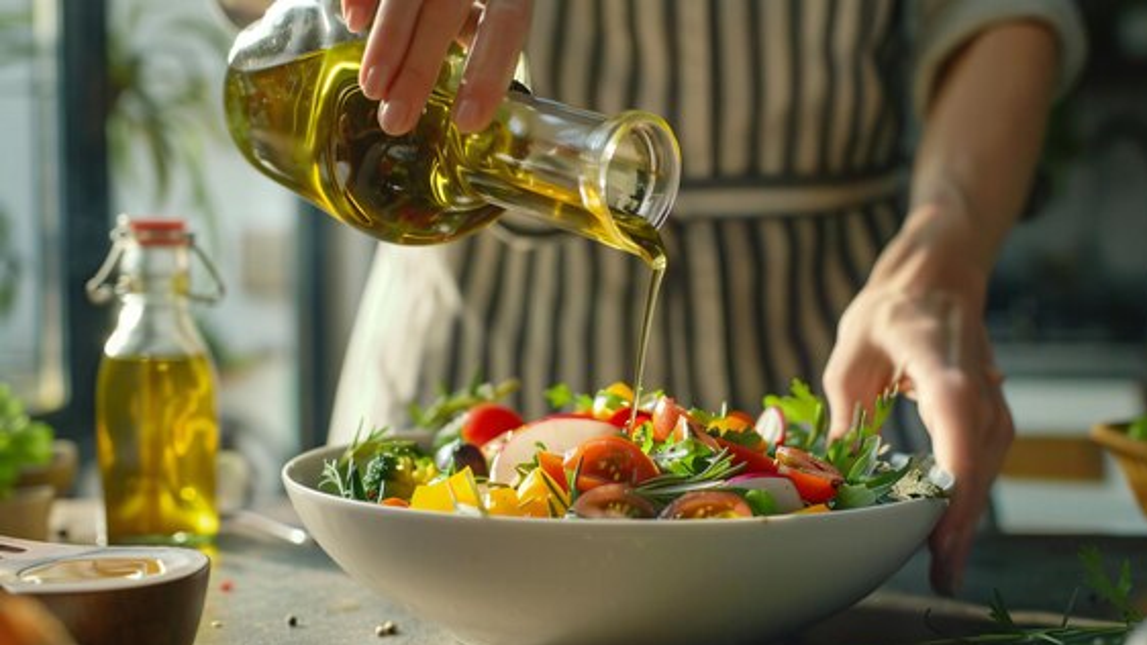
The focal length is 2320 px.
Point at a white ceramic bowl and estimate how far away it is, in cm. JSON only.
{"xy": [609, 576], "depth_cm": 99.5}
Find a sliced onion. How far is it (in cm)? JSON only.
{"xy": [539, 439], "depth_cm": 112.1}
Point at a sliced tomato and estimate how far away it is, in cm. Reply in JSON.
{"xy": [609, 462], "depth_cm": 105.9}
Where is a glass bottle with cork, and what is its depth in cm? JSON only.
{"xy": [156, 388], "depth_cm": 134.5}
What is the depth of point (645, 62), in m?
1.658
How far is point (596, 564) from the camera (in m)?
0.991
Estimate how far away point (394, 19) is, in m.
1.075
